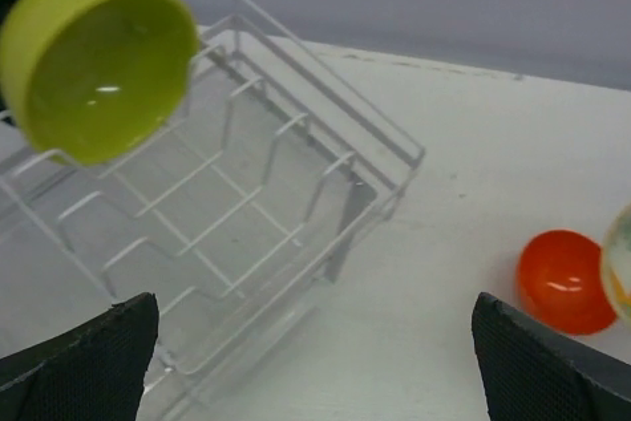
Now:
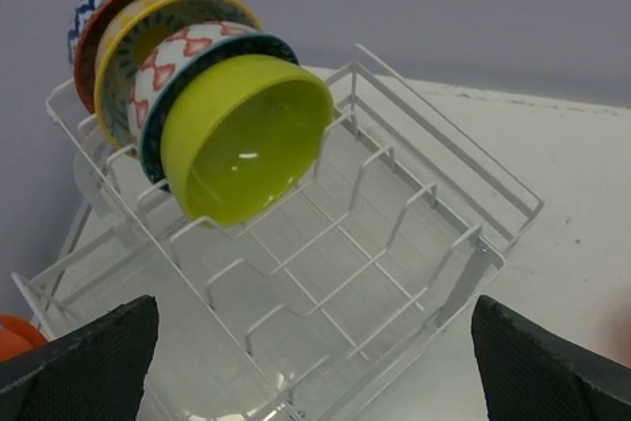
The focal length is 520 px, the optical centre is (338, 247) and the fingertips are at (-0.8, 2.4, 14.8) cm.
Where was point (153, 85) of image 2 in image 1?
out of view
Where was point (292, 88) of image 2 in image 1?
[148, 8]
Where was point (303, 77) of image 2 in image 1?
out of view
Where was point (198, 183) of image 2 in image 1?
[47, 115]
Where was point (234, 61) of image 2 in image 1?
out of view
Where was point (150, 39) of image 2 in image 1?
out of view
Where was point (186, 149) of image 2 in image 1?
[22, 64]
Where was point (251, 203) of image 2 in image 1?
[115, 142]
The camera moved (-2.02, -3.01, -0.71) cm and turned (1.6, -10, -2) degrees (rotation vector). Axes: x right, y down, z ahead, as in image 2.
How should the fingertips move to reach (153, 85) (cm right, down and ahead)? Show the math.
In image 1: out of view, so can't triangulate
Estimated depth: about 27.2 cm
Right of the camera = (x - centre x) * depth / focal length = (153 - 338) * 27.2 / 520 = -9.7 cm
Down from the camera = (y - centre y) * depth / focal length = (85 - 247) * 27.2 / 520 = -8.5 cm
From the fingertips = (right, down, depth) - fingertips = (-9.7, -8.5, 27.2) - (-0.8, 2.4, 14.8) = (-8.9, -10.9, 12.4) cm
Is that point where the fingertips would close? no
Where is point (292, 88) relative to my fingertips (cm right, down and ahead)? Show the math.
In image 1: (148, 8)
Lens distortion: small
With the camera's turn undone = (148, 8) rotated by (-1.6, 10, 2) degrees = (255, 31)
Shift in y = 31 - 88 = -57 px
Pixels from centre = 31 - 247 = -216 px
Depth = (focal length * move down - pixels from centre * move ahead) / shift = (520 * (-3.01) - (-216) * (-0.71)) / (-57) = (-1565.2 - 153.36) / (-57) = -1718.56 / (-57) = 30.2 cm
Right of the camera = (x - centre x) * depth / focal length = (292 - 338) * 30.2 / 520 = -2.7 cm
Down from the camera = (y - centre y) * depth / focal length = (88 - 247) * 30.2 / 520 = -9.2 cm
From the fingertips = (right, down, depth) - fingertips = (-2.7, -9.2, 30.2) - (-0.8, 2.4, 14.8) = (-1.9, -11.6, 15.4) cm
Is that point where the fingertips would close? no
